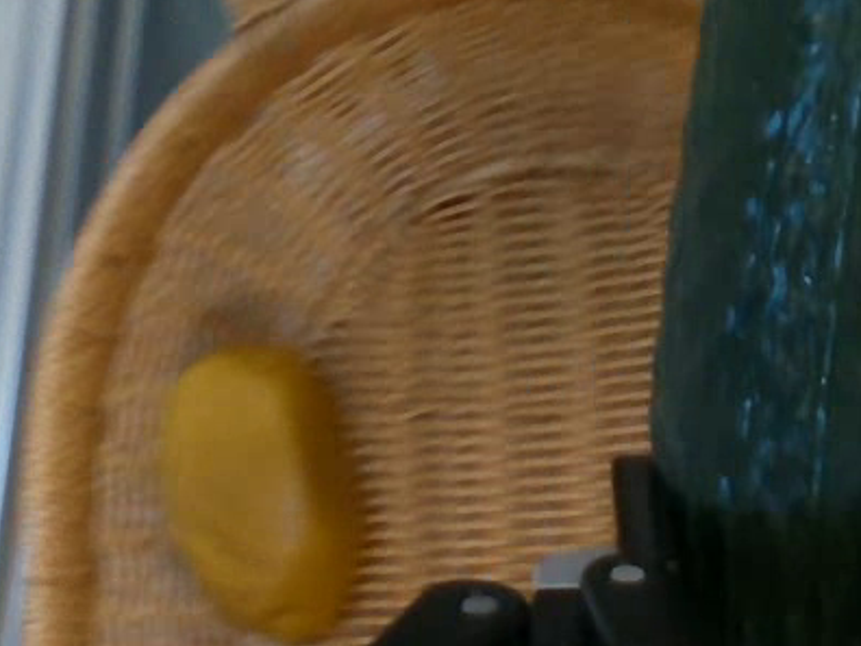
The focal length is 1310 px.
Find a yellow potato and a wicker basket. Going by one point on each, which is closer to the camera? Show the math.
Yellow potato: at (259, 486), depth ≈ 37.8 cm
Wicker basket: at (481, 216), depth ≈ 42.1 cm
Comparison: 37.8 < 42.1
Closer: yellow potato
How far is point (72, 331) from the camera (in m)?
0.396
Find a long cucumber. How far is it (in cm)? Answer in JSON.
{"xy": [822, 216], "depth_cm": 15.0}
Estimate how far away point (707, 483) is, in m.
0.158
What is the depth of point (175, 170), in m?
0.401
